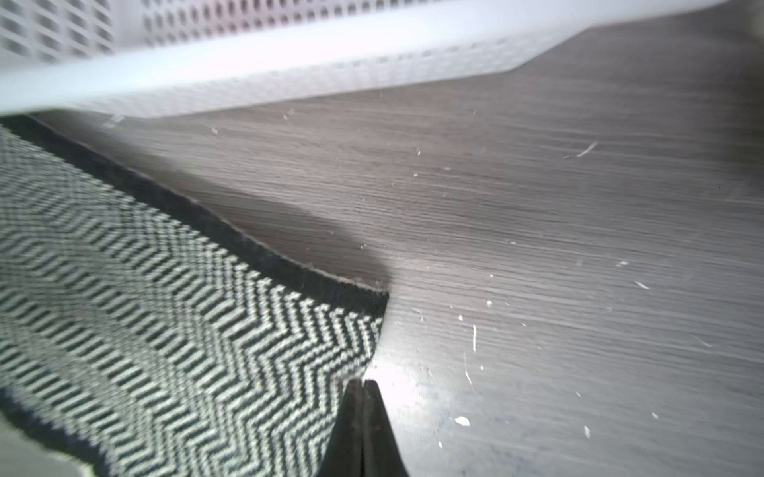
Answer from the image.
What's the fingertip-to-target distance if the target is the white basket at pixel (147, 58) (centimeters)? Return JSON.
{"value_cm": 13.8}
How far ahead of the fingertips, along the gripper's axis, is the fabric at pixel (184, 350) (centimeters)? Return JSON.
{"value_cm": 8.1}
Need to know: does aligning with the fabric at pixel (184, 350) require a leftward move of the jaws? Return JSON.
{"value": true}
